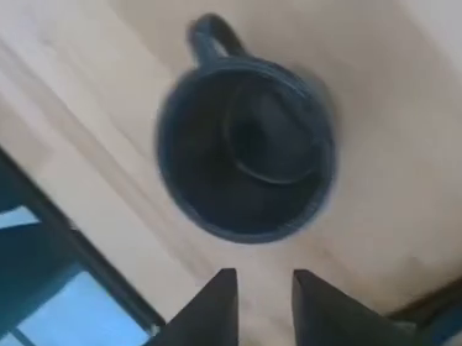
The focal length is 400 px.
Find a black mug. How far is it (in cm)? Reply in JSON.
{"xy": [247, 151], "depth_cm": 30.5}
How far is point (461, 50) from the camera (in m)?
0.234
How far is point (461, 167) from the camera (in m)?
0.258
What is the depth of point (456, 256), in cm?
27.9
